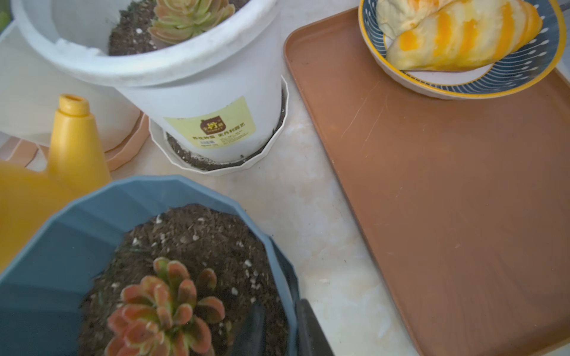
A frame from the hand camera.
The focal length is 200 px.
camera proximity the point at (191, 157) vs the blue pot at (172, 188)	the blue pot at (172, 188)
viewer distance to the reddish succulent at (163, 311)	0.10 metres
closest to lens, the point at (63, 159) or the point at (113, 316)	the point at (113, 316)
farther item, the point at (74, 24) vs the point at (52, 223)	the point at (74, 24)
